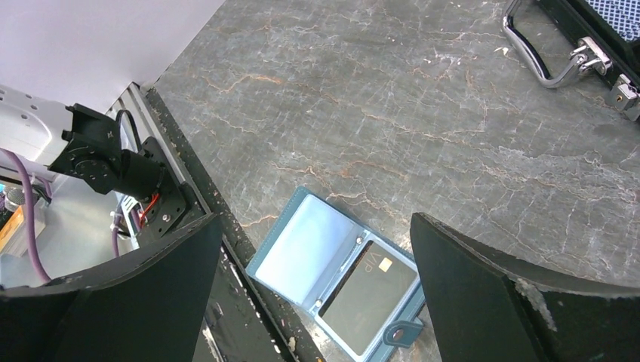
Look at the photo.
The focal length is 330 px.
If the gripper fingers can only open to 3 cm, is the black credit card too wide to fit between them? Yes or no? Yes.
For the card holder at <327, 264> to reach the location of the chromed metal handle at <580, 64>, what distances along the camera's left/right, up/down and forward/back are needed? Report lengths in cm. Positive means right and down and forward. [19.3, -16.9, -6.2]
Moving the black credit card toward the chromed metal handle: is that a move to the left or to the right in this view? right
Picture-wise, is the chromed metal handle up or down from the black credit card? up
